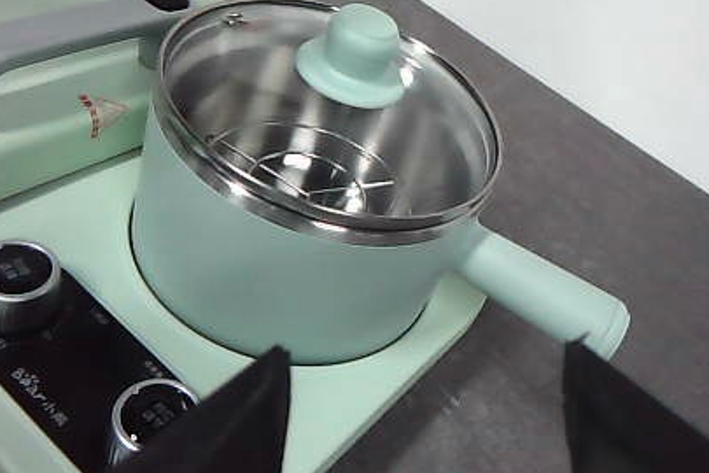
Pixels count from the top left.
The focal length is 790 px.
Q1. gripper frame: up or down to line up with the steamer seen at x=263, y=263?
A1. Shift down.

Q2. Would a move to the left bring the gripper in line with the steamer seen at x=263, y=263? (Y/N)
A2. Y

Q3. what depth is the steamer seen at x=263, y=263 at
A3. 31 centimetres from the camera.

